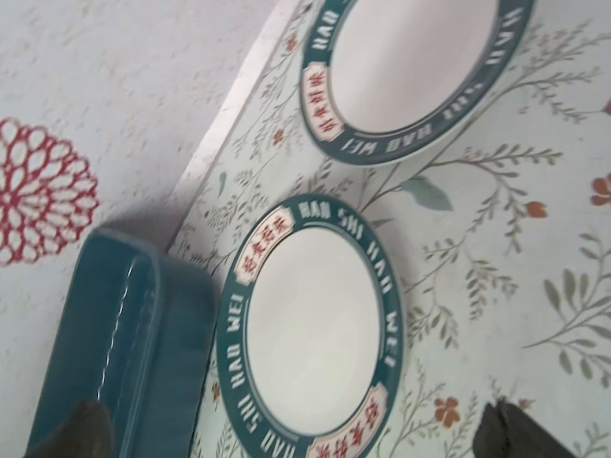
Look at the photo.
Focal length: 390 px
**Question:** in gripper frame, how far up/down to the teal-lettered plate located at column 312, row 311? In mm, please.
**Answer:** down by 105 mm

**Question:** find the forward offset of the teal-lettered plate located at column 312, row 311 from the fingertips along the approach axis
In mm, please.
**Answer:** around 159 mm

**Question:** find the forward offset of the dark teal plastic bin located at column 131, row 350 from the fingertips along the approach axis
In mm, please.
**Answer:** around 285 mm

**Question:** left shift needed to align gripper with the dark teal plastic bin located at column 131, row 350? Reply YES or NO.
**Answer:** YES

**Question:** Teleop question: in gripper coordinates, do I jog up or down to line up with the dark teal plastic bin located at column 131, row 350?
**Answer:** down

